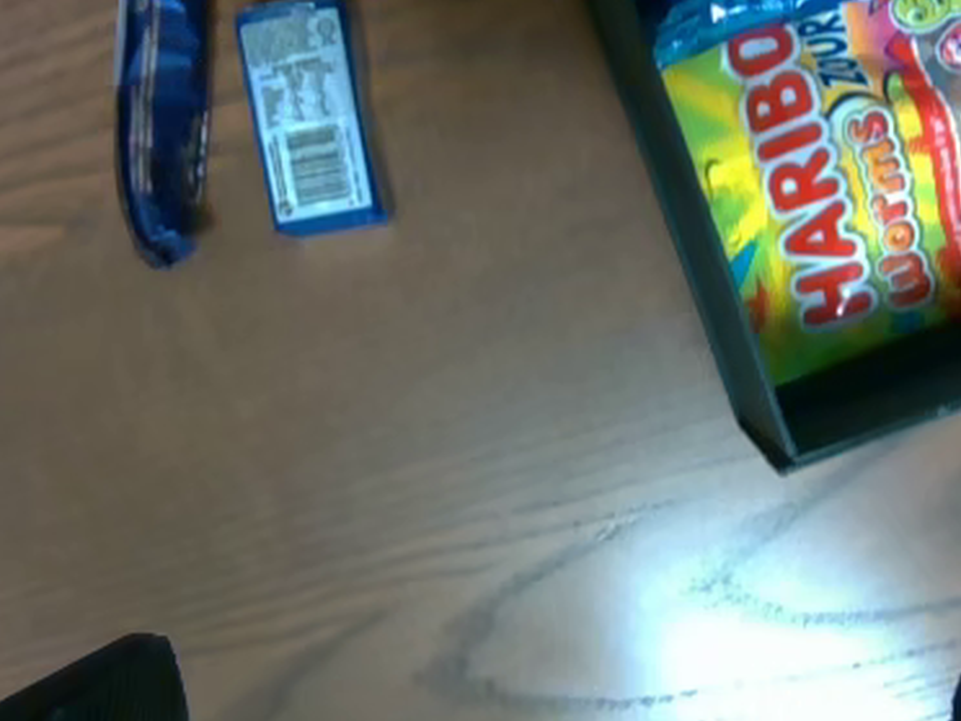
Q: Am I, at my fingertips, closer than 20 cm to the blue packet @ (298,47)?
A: nope
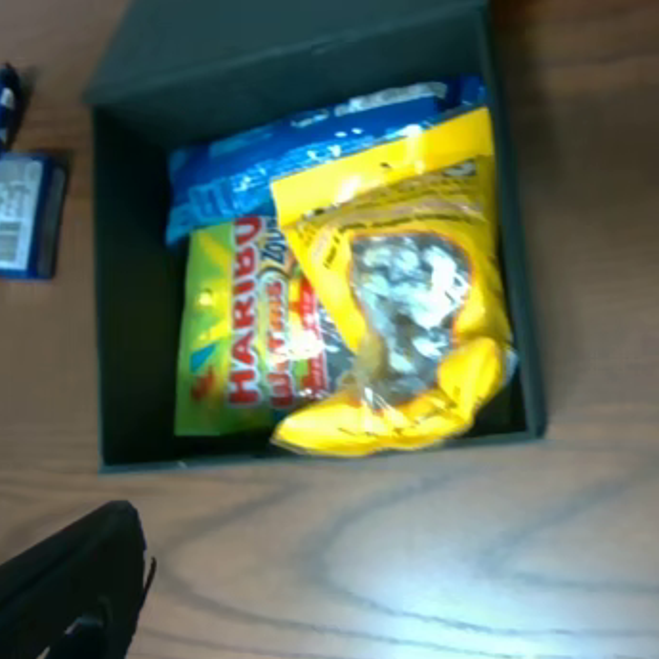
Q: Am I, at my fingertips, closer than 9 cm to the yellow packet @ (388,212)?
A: nope
